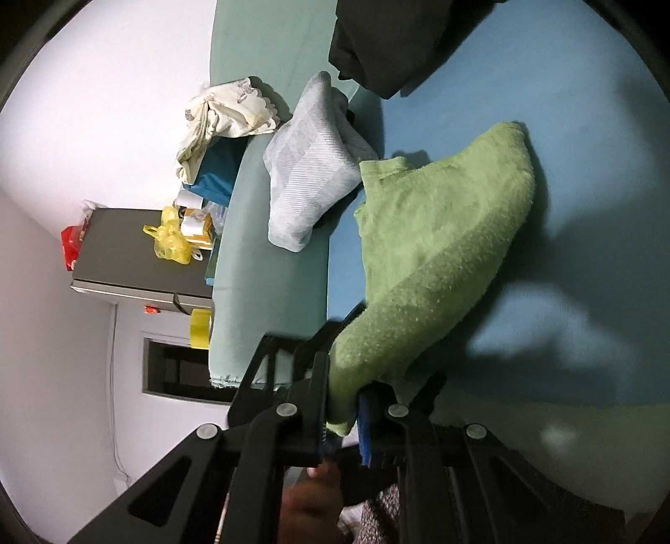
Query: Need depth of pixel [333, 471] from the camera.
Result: Roughly 12.2 cm from the viewpoint.
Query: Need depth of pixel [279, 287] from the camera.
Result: Roughly 47.5 cm from the viewpoint.
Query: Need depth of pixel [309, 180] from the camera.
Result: Roughly 36.0 cm from the viewpoint.
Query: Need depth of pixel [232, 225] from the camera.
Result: Roughly 48.9 cm from the viewpoint.
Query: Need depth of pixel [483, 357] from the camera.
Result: Roughly 15.5 cm from the viewpoint.
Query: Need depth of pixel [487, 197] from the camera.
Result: Roughly 14.5 cm from the viewpoint.
